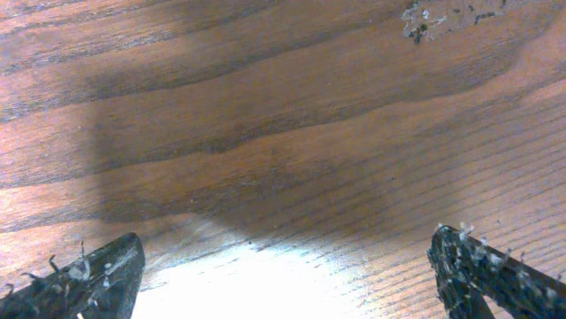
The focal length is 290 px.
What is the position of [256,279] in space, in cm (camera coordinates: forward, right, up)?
(11.2, -0.9, -4.7)

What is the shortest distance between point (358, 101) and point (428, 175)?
1.65 inches

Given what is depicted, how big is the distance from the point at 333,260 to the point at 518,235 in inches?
3.23

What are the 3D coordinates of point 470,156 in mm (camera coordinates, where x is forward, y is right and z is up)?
(117, 78, 1)

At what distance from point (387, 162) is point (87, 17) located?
121 millimetres

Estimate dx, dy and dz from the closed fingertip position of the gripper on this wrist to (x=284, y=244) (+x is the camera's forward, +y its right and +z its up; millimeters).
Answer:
(17, 2, 2)

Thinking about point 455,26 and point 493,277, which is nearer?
point 493,277

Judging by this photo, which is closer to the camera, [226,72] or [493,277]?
[493,277]

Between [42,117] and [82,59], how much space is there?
0.080 feet

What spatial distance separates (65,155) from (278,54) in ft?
0.28

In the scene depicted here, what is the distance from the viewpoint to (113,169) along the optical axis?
103 millimetres

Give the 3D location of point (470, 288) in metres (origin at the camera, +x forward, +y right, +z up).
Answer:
(0.077, 0.052, -0.035)

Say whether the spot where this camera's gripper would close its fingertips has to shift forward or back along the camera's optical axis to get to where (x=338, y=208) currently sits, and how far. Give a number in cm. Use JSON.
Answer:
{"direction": "forward", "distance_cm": 1.8}

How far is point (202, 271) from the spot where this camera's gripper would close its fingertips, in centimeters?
3.4

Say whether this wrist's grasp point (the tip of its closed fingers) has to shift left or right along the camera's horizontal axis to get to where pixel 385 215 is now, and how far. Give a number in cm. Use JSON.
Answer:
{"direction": "right", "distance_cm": 4.2}

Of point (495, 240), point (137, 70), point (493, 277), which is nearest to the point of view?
point (493, 277)

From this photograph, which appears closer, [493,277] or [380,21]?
[493,277]

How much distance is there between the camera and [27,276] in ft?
0.34

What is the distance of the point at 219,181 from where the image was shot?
4.21 inches

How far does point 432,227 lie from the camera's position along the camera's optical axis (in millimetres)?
118

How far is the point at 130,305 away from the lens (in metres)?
0.09

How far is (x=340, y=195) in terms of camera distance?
0.11 meters

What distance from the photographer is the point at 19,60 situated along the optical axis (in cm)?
9.6

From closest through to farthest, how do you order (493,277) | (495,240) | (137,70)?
(493,277) < (137,70) < (495,240)

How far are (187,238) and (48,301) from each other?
5.0 cm

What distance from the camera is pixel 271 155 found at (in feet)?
0.35

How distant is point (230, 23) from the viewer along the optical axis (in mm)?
103
